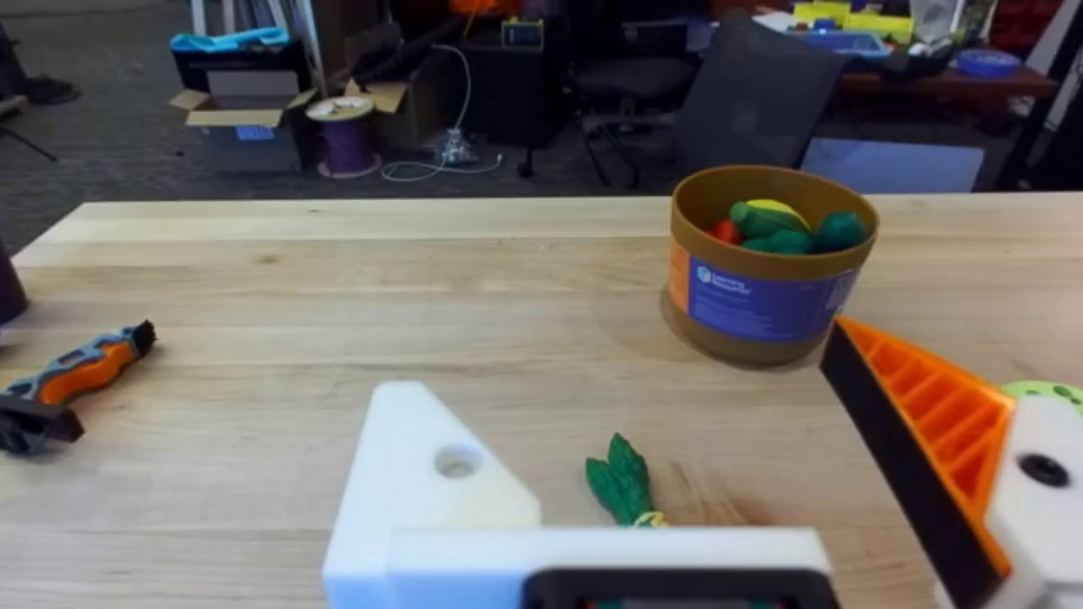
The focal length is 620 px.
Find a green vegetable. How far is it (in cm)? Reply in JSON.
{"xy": [623, 482], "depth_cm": 34.2}
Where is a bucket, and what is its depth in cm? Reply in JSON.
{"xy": [770, 263], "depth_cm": 37.6}
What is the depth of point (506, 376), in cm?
43.6
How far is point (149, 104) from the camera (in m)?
3.772
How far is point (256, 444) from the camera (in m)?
0.387
